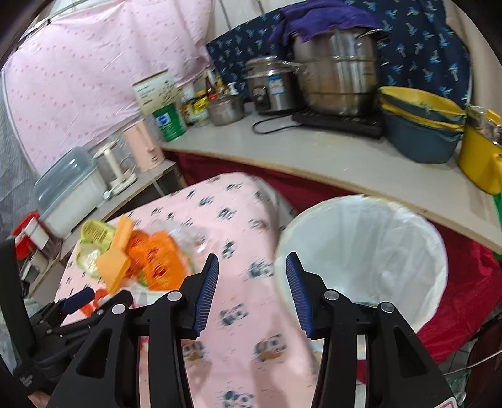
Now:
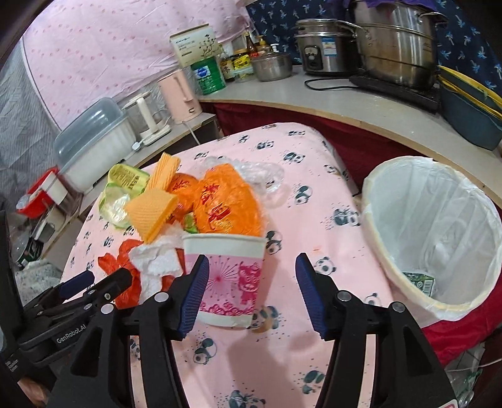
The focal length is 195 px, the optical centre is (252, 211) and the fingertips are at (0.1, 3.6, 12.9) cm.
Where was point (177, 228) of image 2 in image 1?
[133, 281]
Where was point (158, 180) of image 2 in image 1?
[119, 240]
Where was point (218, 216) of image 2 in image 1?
[159, 273]
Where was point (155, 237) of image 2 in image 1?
[116, 289]
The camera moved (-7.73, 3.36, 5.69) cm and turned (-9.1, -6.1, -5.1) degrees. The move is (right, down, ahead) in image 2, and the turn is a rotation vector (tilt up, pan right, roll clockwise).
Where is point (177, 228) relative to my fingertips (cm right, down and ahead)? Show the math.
In image 1: (133, 281)
Lens distortion: too large to triangulate
Estimated depth ≈ 24.0 cm
Right of the camera ≈ -9.7 cm
Down from the camera ≈ 2.2 cm
From the fingertips = (right, down, depth) − fingertips = (-9.7, 2.2, 24.0) − (0.1, 3.6, 12.9) = (-9.8, -1.4, 11.1) cm
If I closed now, would that point be between the fingertips? no
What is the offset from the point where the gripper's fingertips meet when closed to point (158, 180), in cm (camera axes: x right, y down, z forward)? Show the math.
In image 1: (119, 240)
Lens distortion: too large to triangulate
Estimated depth ≈ 30.8 cm
Right of the camera ≈ -16.3 cm
Down from the camera ≈ -5.3 cm
From the fingertips = (right, down, depth) − fingertips = (-16.3, -5.3, 30.8) − (0.1, 3.6, 12.9) = (-16.4, -8.9, 17.9) cm
If I closed now, would that point be between the fingertips? no
